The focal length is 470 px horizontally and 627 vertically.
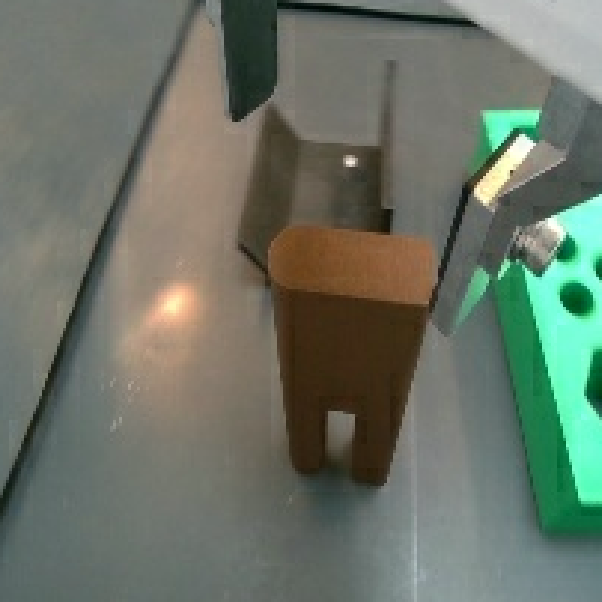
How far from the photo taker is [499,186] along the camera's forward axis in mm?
100

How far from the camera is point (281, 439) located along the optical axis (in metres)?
0.305

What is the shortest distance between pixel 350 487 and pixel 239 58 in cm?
20.9

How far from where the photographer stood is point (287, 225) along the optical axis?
0.373 meters

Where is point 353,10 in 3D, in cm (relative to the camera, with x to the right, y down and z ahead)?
(5.9, -24.5, 51.3)

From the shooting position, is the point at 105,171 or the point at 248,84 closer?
the point at 248,84

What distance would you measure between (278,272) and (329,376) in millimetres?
52

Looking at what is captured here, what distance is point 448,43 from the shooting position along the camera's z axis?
1.594ft

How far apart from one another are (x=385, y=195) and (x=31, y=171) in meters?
0.260

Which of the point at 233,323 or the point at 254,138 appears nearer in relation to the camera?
the point at 233,323

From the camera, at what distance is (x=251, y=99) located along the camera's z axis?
16.3cm

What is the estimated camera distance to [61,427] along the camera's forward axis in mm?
313

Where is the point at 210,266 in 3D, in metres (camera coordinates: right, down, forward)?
(-0.071, -0.020, 0.367)

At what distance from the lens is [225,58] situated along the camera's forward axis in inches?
5.78

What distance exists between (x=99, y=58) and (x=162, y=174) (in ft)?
0.318

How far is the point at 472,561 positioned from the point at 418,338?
0.145 m

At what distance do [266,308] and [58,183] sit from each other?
177mm

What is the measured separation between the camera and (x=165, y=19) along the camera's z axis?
484mm

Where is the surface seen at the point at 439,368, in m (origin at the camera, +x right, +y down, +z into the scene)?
(0.096, 0.035, 0.324)

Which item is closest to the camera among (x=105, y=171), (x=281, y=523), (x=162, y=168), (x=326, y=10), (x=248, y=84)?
(x=248, y=84)

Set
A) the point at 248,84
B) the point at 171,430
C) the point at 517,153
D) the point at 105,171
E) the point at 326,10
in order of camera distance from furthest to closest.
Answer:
1. the point at 326,10
2. the point at 105,171
3. the point at 171,430
4. the point at 248,84
5. the point at 517,153

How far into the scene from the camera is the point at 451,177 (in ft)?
1.317

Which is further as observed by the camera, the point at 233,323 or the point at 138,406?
the point at 233,323
